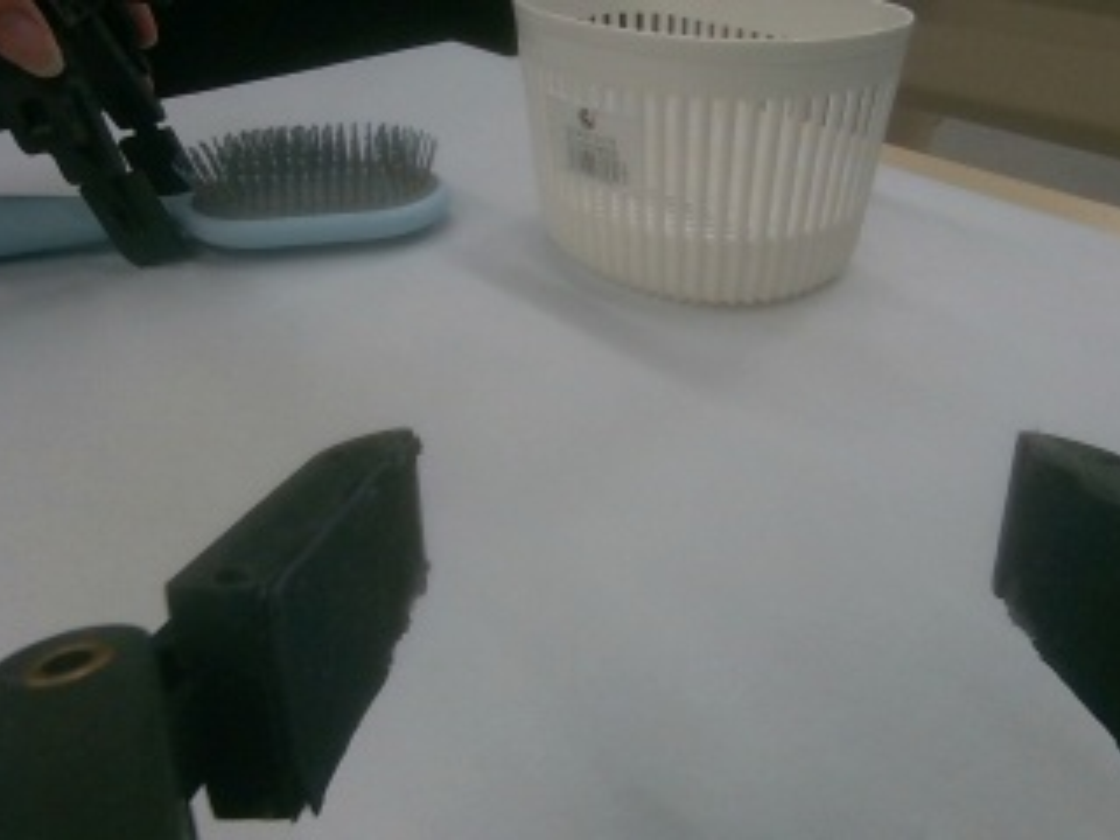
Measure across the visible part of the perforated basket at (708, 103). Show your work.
Actual size ≈ 13.7 cm
Opposite edges: (533, 152), (876, 152)
Apparent size = 876 − 533 = 343 px
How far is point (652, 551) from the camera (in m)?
0.211
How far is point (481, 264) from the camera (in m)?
0.337
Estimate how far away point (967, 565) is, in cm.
21.0
